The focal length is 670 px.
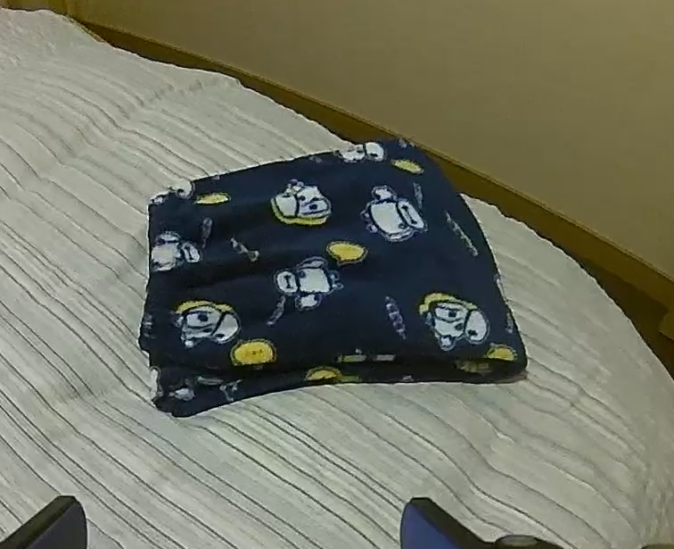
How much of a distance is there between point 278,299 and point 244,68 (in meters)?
1.58

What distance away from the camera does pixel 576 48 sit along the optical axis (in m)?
1.32

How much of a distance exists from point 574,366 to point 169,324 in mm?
356

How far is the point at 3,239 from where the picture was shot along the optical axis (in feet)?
2.08

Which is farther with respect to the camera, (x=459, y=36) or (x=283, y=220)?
(x=459, y=36)

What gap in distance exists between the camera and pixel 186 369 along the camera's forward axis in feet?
1.68

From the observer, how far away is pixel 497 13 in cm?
138.7

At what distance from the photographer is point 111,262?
623mm

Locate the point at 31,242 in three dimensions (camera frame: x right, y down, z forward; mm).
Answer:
(-308, -39, 636)

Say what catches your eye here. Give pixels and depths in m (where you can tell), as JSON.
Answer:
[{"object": "cream wall", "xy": [391, 0]}, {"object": "folded navy fleece garment", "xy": [329, 276], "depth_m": 0.551}]

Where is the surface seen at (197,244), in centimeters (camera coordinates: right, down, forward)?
(-11.7, -2.7, 56.3)

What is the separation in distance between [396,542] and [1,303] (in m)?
0.42

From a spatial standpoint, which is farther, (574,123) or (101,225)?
(574,123)

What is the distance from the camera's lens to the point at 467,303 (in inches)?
21.73

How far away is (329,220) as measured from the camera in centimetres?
59.1

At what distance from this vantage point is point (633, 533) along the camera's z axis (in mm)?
479

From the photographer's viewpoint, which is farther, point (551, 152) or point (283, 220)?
point (551, 152)

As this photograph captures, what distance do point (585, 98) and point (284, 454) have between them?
1.19 metres
